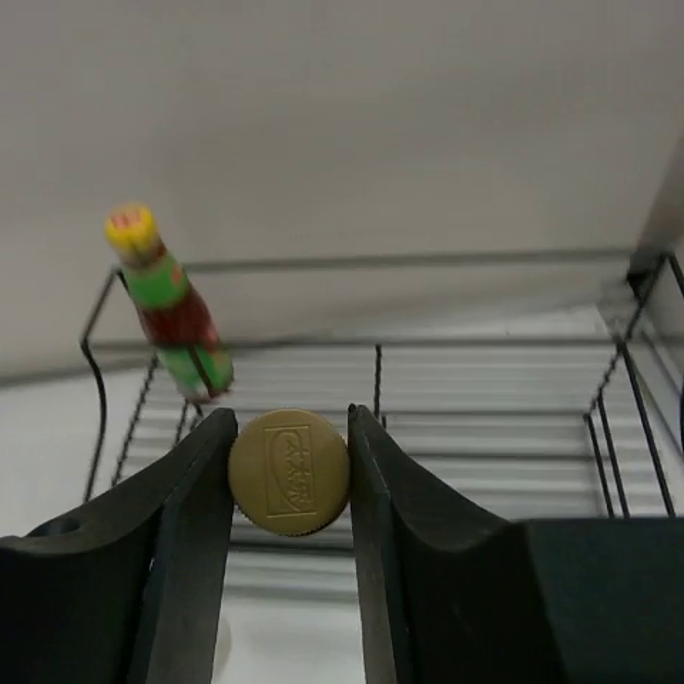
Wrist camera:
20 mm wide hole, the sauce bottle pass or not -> No.
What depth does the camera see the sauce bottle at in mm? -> 406
